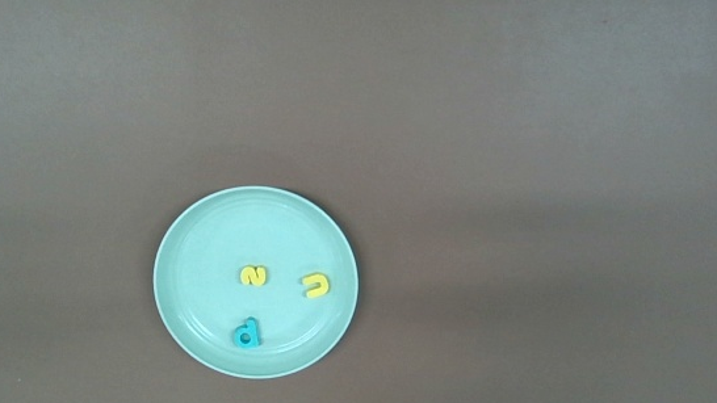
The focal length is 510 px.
the blue plate located at (256, 271) width across (cm): 19.8
the blue plate located at (256, 271) depth value (cm): 50.8
